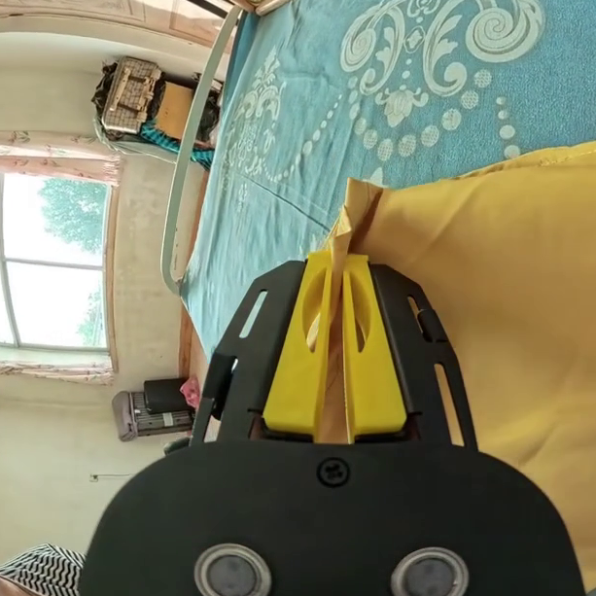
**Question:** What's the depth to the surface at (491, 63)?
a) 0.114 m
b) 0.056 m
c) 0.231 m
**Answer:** a

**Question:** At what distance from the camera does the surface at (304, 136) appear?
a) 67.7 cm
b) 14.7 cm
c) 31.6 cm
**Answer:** c

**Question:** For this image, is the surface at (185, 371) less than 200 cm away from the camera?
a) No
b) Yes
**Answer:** a

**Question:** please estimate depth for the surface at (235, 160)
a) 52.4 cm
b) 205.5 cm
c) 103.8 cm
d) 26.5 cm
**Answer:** a

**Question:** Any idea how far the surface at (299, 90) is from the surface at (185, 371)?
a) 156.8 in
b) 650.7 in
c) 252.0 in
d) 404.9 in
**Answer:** a

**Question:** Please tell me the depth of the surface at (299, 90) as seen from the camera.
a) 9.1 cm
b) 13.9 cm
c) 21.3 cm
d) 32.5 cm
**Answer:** d

